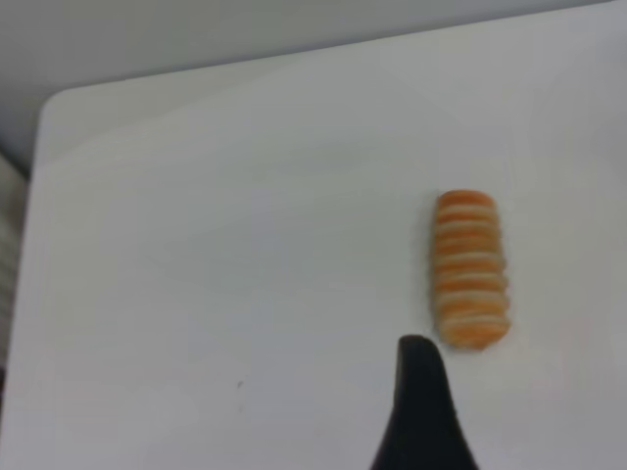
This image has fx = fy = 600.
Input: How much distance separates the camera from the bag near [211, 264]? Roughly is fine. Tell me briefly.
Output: The camera can't see the bag from here.
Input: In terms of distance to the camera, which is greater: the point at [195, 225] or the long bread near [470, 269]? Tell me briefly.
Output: It's the point at [195, 225].
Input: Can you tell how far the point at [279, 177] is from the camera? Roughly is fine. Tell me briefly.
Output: The point at [279, 177] sits about 61 cm away.
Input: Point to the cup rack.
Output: The camera can't see the cup rack from here.
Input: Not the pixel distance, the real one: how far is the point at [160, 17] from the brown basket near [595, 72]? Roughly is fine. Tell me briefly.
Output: I don't see the brown basket anywhere in the frame.
